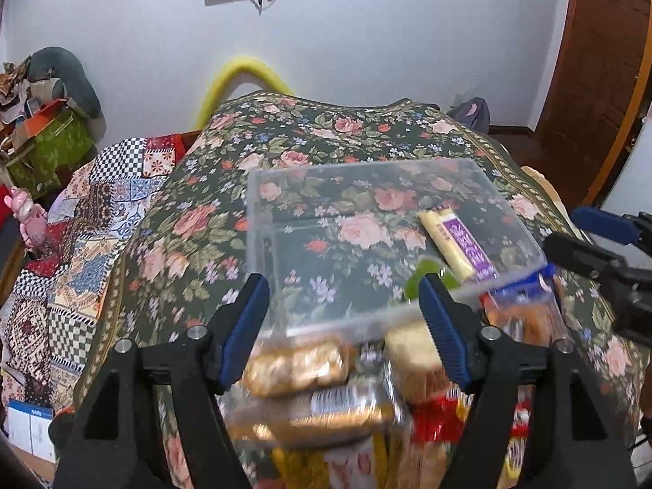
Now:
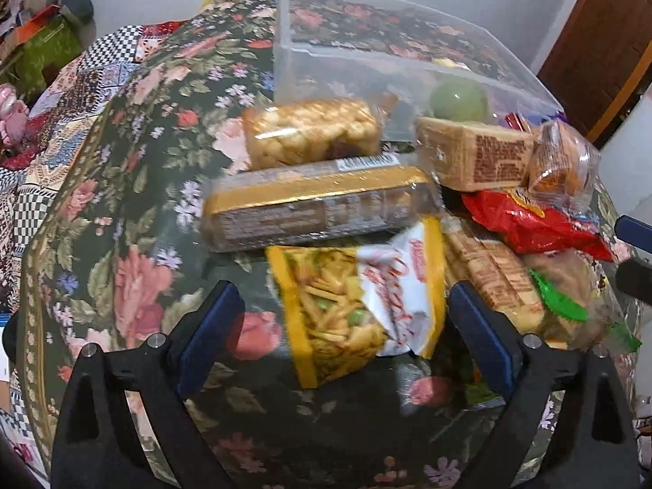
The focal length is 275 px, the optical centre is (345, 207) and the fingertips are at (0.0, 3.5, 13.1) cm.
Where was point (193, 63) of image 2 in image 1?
[189, 252]
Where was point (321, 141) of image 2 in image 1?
[298, 388]
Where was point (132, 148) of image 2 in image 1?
[155, 333]
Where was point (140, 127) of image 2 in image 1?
[156, 314]
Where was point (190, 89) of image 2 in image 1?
[192, 292]
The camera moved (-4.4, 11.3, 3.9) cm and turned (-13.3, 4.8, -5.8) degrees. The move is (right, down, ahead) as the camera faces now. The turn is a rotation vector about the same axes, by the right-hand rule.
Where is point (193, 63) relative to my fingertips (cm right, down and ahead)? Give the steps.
Match in image 1: (189, 252)
Lens distortion: too large to triangulate
Estimated depth ~ 21.7 cm
Right of the camera ~ -15.3 cm
Down from the camera ~ -14.4 cm
Offset = (right, down, depth) - fingertips = (-15.3, -14.4, 21.7) - (0.0, 3.5, 13.1) = (-15.3, -17.9, 8.6) cm
Between the fingers? no
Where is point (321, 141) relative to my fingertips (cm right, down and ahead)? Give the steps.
Match in image 1: (298, 388)
Lens distortion: too large to triangulate
Estimated depth ~ 13.8 cm
Right of the camera = (x - centre x) * depth / focal length = (321 - 345) * 13.8 / 275 = -1.2 cm
Down from the camera = (y - centre y) * depth / focal length = (141 - 207) * 13.8 / 275 = -3.3 cm
Offset = (right, down, depth) - fingertips = (-1.2, -3.3, 13.8) - (0.0, 3.5, 13.1) = (-1.2, -6.8, 0.7) cm
Between the fingers? no
